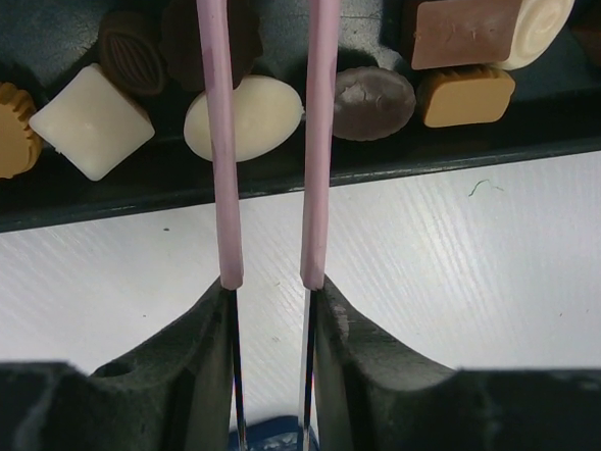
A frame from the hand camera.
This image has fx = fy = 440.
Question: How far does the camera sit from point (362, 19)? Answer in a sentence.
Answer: I'd estimate 14.8 cm.

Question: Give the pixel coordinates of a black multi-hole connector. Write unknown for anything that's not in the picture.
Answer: unknown

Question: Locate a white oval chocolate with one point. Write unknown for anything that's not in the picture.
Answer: (263, 117)

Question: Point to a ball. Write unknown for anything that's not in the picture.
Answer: unknown

